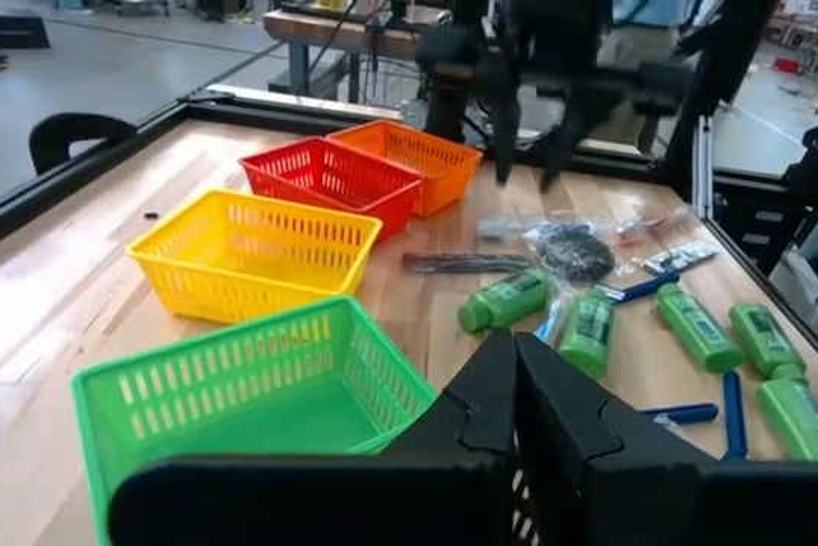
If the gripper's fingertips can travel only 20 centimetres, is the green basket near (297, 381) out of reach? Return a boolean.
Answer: True
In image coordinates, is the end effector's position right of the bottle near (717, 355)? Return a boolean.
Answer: False
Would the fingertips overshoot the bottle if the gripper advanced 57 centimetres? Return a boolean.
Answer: True
